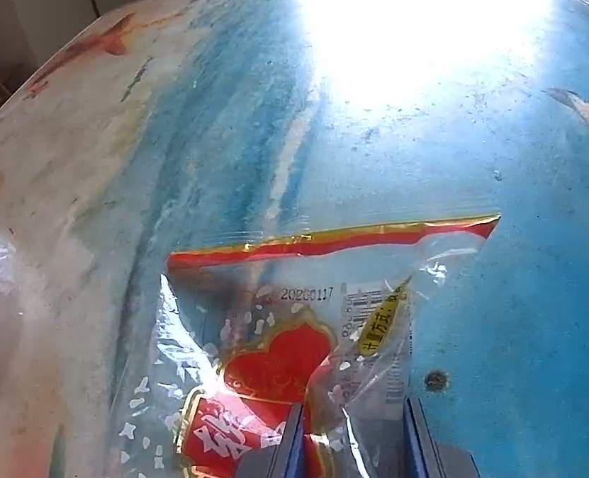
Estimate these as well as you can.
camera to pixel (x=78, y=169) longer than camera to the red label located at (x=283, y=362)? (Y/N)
Y
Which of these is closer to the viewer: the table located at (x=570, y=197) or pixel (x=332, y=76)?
the table located at (x=570, y=197)
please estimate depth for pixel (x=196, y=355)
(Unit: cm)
approx. 14.7 cm
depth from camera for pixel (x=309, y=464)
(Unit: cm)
approx. 10.1 cm
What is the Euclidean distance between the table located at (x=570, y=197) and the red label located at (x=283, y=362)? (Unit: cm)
approx. 14.7 cm
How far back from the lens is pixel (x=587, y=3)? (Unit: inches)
approx. 14.2 in
